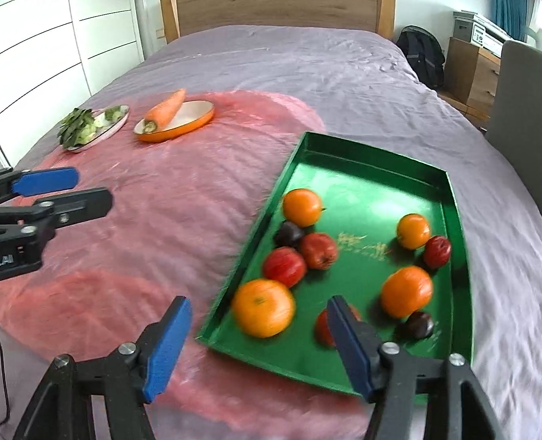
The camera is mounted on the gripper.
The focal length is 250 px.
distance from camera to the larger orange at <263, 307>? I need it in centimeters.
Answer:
16.1 centimetres
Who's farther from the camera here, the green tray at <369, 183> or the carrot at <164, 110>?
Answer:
the carrot
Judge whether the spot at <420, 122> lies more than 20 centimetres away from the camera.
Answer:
yes
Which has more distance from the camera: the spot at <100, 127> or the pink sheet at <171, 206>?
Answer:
the spot at <100, 127>
